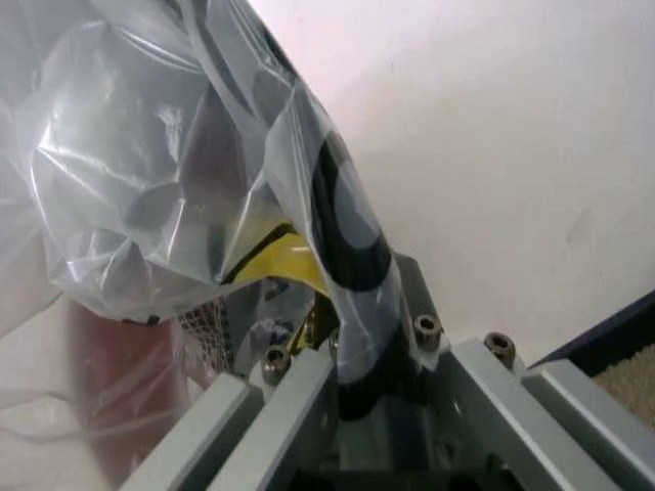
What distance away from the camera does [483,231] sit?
375mm

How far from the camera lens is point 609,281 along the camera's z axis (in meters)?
0.38

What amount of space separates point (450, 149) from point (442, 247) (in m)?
0.08

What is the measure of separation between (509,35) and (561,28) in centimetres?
4.7

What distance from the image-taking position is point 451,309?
409mm

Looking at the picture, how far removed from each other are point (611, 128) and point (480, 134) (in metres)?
0.13

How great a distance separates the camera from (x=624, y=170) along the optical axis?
34.3cm

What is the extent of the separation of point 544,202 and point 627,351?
0.626ft

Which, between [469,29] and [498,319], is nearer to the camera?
[469,29]

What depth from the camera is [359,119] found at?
0.35 meters

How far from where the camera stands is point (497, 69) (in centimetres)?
32.2

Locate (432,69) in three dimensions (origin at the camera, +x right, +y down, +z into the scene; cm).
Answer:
(10.6, -13.2, 32.7)

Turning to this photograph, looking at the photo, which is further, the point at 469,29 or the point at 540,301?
the point at 540,301

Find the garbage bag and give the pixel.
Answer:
(205,184)

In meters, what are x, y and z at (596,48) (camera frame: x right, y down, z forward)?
(0.256, -0.140, 0.311)

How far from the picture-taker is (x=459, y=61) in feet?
1.06

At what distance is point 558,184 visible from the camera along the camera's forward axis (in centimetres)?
35.2
